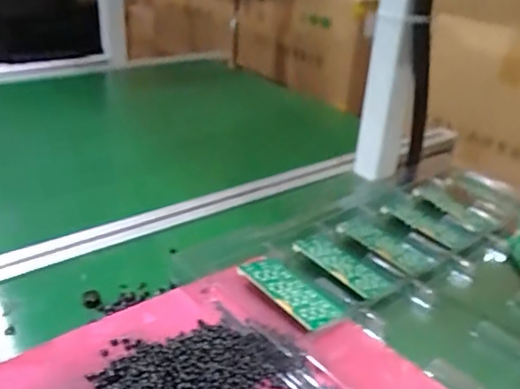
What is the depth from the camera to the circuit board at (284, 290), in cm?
45.9
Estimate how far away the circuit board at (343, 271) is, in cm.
50.1
